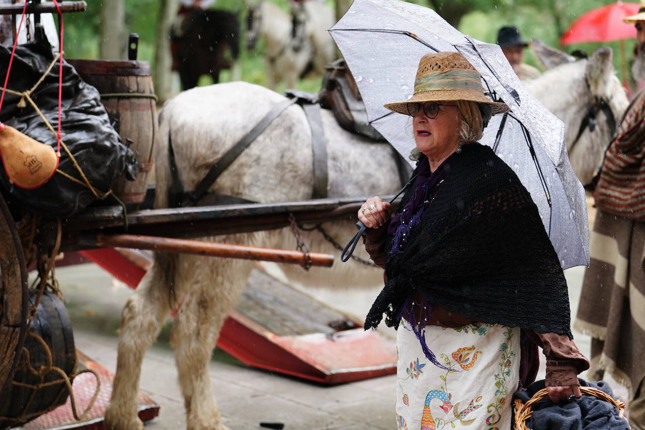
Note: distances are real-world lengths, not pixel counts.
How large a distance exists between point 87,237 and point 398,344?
169 cm

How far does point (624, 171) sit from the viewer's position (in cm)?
464

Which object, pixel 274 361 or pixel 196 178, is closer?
pixel 196 178

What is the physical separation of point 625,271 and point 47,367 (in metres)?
3.04

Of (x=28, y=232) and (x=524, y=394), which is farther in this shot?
(x=28, y=232)

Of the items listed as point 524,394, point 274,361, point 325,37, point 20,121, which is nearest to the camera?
point 524,394

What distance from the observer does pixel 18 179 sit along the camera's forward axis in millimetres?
3426

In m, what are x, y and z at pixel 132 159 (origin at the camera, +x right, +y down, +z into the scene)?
(-0.86, -0.25, 3.94)

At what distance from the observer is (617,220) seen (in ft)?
15.7

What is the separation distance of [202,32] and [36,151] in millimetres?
11169

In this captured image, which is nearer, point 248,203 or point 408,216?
point 408,216

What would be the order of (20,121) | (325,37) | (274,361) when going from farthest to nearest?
1. (325,37)
2. (274,361)
3. (20,121)

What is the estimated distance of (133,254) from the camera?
22.4 feet

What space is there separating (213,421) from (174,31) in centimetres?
1092

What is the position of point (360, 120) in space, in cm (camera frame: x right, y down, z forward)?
(22, -54, 498)

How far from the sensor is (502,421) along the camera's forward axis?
9.66 ft

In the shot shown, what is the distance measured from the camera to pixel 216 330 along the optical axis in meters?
4.87

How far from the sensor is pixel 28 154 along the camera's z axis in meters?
3.40

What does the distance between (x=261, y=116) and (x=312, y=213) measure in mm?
680

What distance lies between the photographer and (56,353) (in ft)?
13.4

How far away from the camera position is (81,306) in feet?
27.3

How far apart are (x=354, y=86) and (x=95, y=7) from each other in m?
19.1

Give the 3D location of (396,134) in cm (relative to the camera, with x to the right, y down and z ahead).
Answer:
(32, -36, 381)
